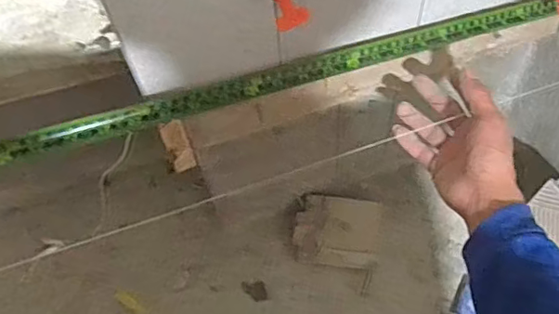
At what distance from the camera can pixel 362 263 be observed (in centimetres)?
80.3

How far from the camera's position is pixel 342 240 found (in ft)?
2.670

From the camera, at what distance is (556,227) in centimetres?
69.7

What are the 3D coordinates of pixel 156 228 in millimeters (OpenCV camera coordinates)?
(-175, 101, 868)

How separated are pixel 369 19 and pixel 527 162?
0.481 metres

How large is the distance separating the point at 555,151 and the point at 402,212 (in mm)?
247

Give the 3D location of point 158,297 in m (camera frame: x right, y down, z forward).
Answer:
(-0.162, 0.192, 0.833)

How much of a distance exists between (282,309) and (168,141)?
35.2 cm

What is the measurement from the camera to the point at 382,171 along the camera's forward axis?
2.782 ft

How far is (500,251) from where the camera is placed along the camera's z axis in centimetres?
39.1

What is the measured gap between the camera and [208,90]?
1.655 feet

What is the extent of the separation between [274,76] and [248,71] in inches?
0.96

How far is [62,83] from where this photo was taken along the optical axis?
28.41 inches

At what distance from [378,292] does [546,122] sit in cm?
34.7

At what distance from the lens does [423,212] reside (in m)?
0.817

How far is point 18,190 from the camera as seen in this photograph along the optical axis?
35.24 inches

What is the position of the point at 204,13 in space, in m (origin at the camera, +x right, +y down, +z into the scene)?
(-0.060, -0.119, 0.450)

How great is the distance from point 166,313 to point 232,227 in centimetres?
14.1
